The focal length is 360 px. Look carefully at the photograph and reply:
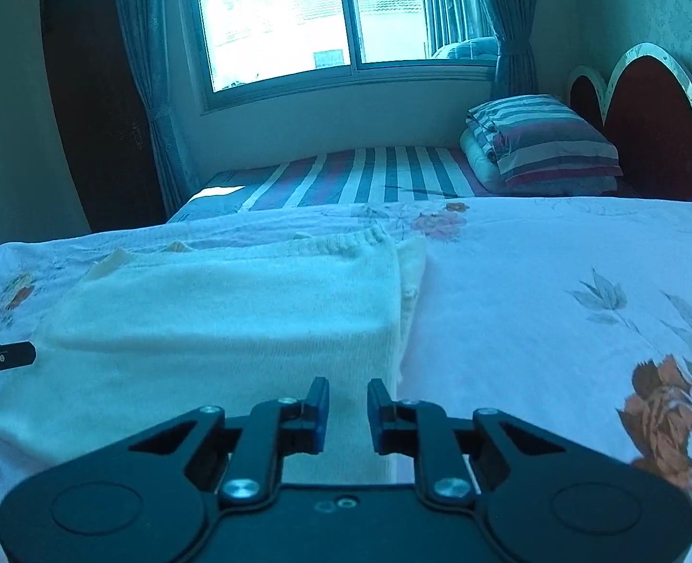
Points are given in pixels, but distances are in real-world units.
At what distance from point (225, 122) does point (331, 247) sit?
1.803 m

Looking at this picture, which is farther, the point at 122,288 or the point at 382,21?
the point at 382,21

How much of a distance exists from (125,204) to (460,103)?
2.144 meters

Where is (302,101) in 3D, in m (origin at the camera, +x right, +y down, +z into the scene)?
(-0.226, -0.945, 1.704)

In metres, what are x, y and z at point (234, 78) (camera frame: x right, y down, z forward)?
(-0.639, -1.172, 1.756)

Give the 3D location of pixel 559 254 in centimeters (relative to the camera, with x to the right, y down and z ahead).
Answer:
(19.7, -2.8, 28.9)

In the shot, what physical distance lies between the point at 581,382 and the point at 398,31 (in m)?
3.213

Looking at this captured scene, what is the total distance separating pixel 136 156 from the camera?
6.160ft

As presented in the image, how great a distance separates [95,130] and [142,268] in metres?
2.272

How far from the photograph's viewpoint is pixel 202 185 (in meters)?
1.938

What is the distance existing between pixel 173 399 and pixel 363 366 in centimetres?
11.0

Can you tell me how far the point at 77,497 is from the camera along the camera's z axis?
0.042 metres

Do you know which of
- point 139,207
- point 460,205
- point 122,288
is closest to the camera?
point 122,288

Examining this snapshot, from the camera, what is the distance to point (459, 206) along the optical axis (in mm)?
395

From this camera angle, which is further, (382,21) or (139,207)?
(382,21)

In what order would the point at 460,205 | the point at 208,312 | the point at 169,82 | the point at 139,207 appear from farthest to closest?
1. the point at 139,207
2. the point at 169,82
3. the point at 460,205
4. the point at 208,312

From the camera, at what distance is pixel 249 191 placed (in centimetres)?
152.0

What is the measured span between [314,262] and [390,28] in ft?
10.140

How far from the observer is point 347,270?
0.284 metres

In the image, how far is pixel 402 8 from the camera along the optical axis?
2.405 metres

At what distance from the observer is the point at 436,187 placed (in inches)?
48.71

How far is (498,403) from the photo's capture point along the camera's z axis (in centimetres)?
17.6

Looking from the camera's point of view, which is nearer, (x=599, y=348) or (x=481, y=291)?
(x=599, y=348)
